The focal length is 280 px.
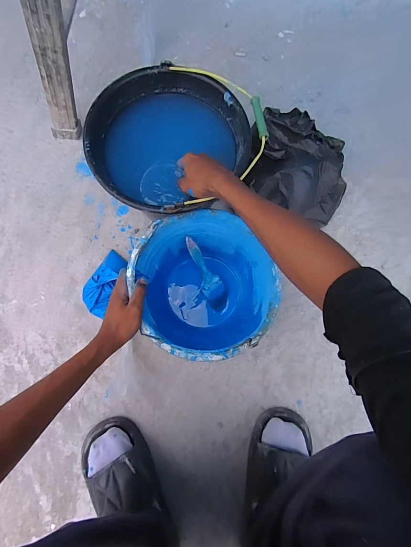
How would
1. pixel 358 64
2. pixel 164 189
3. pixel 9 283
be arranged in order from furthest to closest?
pixel 358 64
pixel 9 283
pixel 164 189

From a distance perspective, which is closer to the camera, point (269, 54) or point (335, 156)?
point (335, 156)

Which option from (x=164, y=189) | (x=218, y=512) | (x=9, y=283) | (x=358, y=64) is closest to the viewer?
(x=164, y=189)

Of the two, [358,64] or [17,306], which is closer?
[17,306]

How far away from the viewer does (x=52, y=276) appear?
613mm

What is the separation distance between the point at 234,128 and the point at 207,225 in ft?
0.62

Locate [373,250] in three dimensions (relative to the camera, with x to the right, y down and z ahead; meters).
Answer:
(0.403, -0.054, 0.673)

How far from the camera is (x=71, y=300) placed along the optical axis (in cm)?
61.0

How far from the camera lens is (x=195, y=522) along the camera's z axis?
1.795 feet

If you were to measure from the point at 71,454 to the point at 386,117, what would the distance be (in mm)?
1044

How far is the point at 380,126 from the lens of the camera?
2.276 ft

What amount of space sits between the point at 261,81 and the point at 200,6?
0.30m

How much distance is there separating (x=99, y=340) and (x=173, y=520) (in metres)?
0.41

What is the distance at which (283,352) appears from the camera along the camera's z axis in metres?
0.60

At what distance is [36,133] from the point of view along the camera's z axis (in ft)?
2.26

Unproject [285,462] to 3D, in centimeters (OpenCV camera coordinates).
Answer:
(14.6, 34.5, 51.2)

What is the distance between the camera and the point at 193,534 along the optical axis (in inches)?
21.42

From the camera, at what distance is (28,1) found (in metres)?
0.41

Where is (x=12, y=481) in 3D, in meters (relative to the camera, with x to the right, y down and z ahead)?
(-0.370, 0.400, 0.538)

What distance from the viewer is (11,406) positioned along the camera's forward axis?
0.32 metres

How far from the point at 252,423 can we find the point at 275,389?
84 millimetres

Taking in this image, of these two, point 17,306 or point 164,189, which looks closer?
point 164,189

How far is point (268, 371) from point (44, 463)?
0.48 metres
